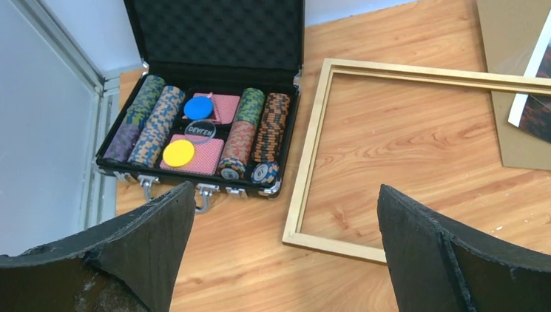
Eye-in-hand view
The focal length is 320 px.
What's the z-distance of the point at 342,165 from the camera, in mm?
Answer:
Looks like 493 millimetres.
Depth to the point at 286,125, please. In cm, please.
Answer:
The depth is 50.9 centimetres.
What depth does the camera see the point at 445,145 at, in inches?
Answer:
19.2 inches or so.
